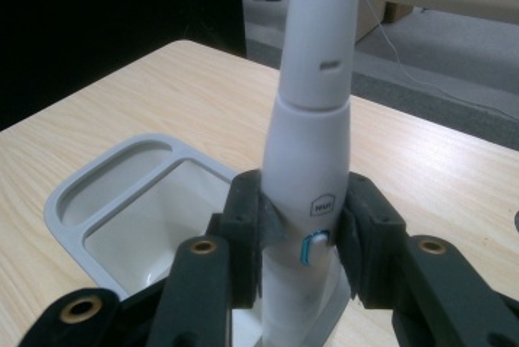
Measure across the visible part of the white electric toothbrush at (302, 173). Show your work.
Physical size ≈ 2.4 cm
Edges: (261, 172), (347, 175)
Size in the image = √((347 − 261)² + (175 − 172)²) = 86 px
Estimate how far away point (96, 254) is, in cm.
14.6
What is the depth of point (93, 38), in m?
0.928
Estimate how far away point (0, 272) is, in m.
0.260
